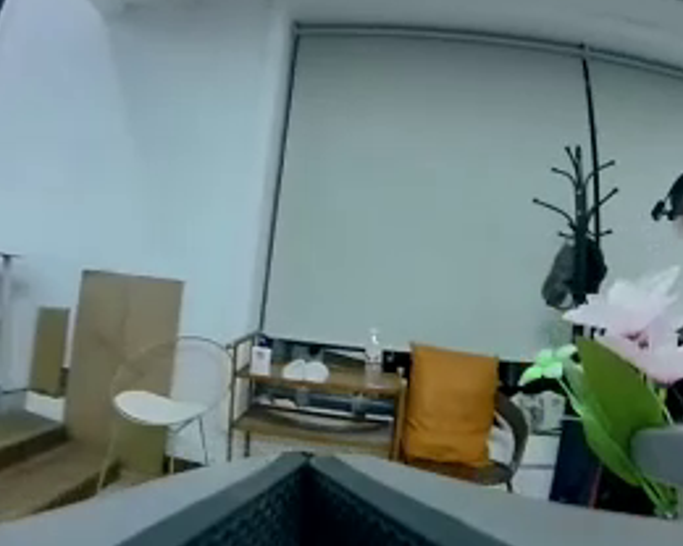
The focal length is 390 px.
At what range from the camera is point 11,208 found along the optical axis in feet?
6.27

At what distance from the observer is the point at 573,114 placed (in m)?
2.01

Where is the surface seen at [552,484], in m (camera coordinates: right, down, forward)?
(0.922, 0.909, 1.521)

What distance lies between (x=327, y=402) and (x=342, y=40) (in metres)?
2.04

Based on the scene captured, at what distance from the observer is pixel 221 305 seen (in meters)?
1.83

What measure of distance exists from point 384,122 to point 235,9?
110.5 cm

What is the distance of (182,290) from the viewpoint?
1.84 metres

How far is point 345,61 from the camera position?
2110mm

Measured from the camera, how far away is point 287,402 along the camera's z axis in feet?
6.31

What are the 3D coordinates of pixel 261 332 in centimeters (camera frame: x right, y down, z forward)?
(-40.7, 30.5, 199.3)

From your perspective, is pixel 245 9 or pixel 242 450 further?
pixel 245 9

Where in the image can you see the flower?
(642,347)

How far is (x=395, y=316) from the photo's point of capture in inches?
77.54

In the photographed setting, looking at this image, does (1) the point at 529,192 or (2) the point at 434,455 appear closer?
(2) the point at 434,455

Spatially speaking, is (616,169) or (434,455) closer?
(434,455)

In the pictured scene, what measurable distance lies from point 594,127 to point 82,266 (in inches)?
115.50

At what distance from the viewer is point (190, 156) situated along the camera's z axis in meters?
1.90

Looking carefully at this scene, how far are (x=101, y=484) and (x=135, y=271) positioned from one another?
1032 mm
